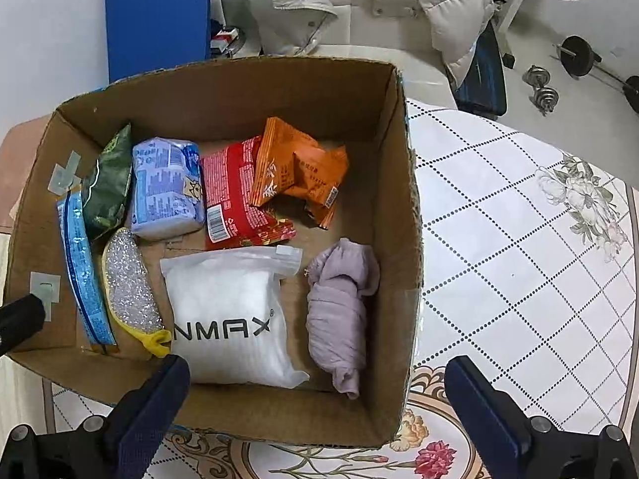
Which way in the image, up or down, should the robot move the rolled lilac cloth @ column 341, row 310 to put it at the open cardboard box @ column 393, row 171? up
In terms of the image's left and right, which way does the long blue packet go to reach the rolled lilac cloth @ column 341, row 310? right
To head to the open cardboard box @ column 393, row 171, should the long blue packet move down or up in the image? up
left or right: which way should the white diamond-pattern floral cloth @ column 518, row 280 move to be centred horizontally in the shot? left
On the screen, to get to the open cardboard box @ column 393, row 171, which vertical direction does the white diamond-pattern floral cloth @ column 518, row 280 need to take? up
